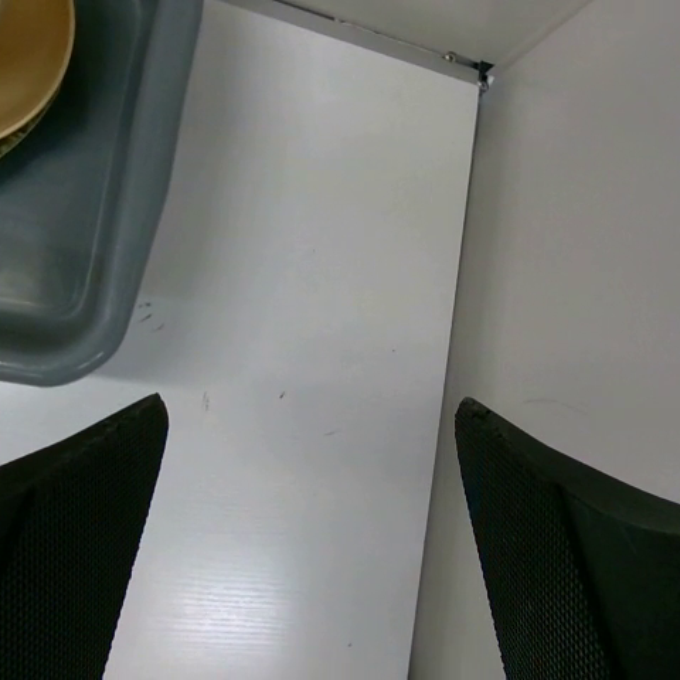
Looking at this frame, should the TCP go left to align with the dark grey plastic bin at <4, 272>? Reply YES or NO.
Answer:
YES.
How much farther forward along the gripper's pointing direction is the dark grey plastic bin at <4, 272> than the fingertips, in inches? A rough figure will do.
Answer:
About 9 inches.
